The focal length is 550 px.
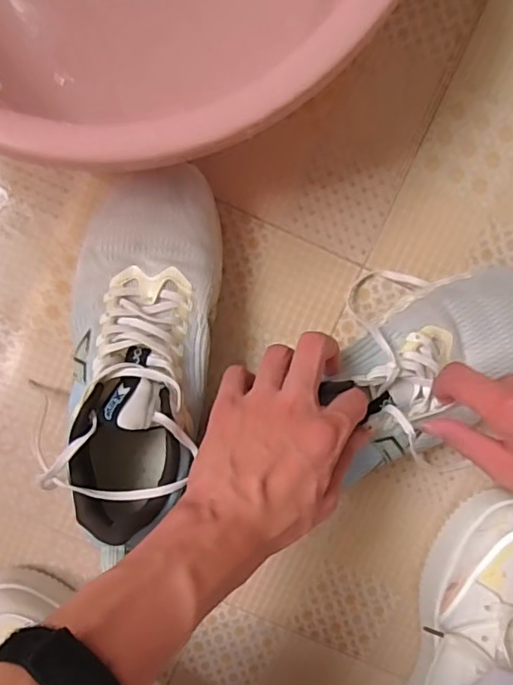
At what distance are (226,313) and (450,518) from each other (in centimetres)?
24.9

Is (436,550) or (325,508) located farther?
(436,550)

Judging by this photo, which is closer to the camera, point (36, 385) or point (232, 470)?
point (232, 470)

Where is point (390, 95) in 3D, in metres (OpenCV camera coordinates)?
(0.096, -0.177, 0.459)

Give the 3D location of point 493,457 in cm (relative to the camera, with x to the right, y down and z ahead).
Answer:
(14.3, 7.2, 34.2)

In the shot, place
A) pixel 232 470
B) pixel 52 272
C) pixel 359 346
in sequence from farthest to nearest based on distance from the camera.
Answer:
pixel 52 272, pixel 359 346, pixel 232 470

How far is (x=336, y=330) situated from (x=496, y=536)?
19.7 centimetres

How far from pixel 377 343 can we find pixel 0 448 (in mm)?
308

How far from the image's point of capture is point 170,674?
430 millimetres

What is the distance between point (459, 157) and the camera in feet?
1.529

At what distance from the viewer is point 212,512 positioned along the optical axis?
29.7 centimetres

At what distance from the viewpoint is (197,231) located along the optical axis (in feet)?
1.312

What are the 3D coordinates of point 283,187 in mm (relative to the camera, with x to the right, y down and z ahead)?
(19, -115, 456)

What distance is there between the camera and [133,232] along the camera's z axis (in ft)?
1.302

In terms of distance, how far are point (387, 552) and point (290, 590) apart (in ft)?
0.288

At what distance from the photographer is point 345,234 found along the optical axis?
0.459 metres

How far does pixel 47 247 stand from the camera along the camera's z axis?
44.4 centimetres

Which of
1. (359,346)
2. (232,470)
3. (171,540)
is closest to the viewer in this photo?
(171,540)

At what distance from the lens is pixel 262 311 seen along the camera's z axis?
0.454 meters

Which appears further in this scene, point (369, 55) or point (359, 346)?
point (369, 55)

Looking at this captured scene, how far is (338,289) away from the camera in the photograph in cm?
45.8

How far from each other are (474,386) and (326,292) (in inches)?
6.24

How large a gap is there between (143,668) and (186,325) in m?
0.232
